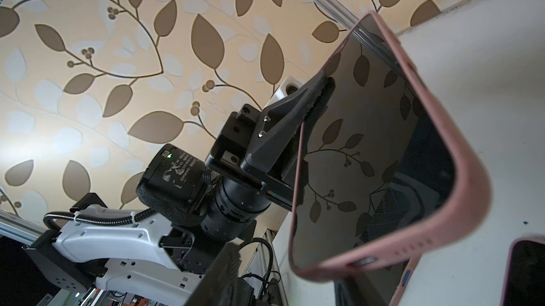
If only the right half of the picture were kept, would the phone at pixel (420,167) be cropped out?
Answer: No
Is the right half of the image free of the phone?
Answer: No
